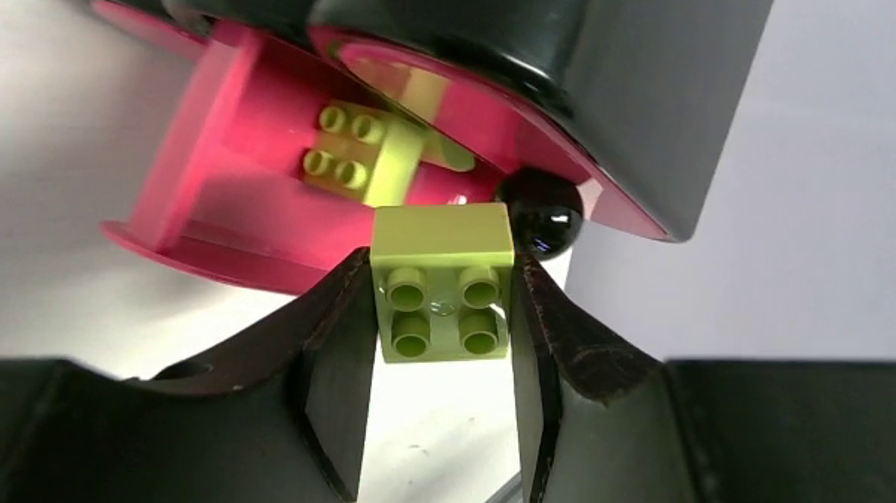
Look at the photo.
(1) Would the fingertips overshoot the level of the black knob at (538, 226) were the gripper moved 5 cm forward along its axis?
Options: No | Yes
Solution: Yes
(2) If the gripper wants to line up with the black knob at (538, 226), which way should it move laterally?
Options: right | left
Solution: right
